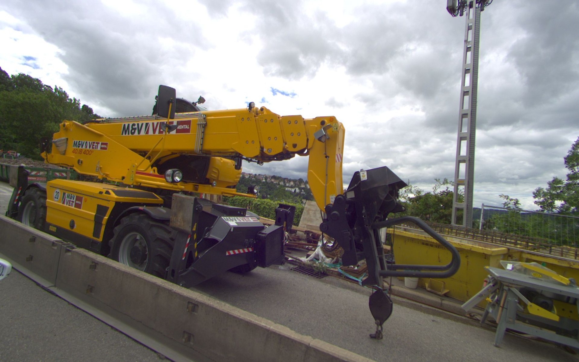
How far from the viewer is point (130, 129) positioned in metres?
5.48

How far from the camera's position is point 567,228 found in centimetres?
796

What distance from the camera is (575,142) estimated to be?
7757mm

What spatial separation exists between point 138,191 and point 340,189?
3169mm

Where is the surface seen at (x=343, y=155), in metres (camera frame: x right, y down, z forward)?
(0.68, -0.42, 3.85)

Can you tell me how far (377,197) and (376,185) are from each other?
5.1 inches

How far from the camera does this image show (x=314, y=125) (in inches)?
151

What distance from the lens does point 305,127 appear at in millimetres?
3864

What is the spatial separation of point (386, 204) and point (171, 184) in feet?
8.86

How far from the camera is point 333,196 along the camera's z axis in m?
3.62

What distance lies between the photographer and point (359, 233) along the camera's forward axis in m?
3.41

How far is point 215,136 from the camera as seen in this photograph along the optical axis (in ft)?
14.9

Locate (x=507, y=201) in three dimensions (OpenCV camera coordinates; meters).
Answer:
(5.72, 0.31, 7.84)

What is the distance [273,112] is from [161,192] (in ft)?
7.33

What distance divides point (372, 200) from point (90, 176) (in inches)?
212

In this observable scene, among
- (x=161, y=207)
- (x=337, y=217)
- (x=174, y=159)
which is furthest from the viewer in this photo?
(x=174, y=159)

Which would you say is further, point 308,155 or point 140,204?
point 140,204

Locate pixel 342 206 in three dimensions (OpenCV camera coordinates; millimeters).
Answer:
(543, 174, 3128)

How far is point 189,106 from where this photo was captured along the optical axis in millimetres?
5479

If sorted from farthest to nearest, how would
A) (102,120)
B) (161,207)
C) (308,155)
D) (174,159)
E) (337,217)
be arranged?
(102,120), (174,159), (161,207), (308,155), (337,217)

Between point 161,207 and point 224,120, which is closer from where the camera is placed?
point 161,207

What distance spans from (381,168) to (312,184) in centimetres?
90

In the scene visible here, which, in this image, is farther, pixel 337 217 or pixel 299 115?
pixel 299 115
